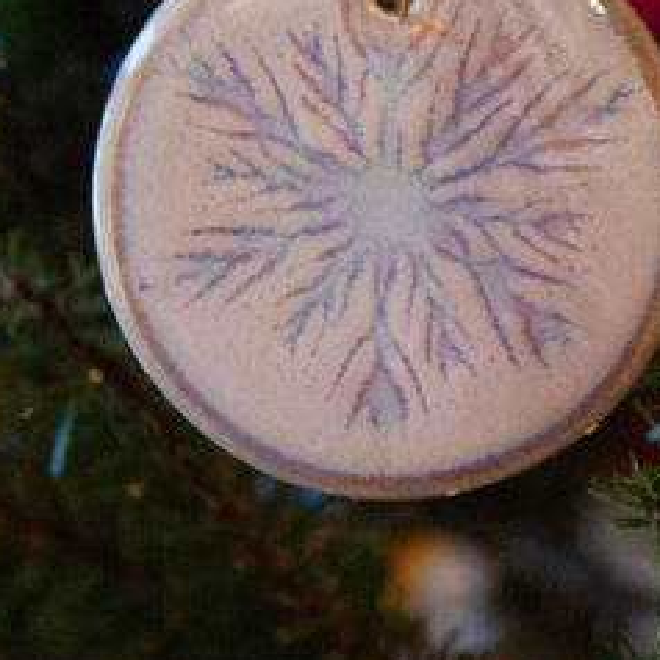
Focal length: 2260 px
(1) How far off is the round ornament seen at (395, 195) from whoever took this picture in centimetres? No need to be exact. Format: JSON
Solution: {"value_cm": 27}
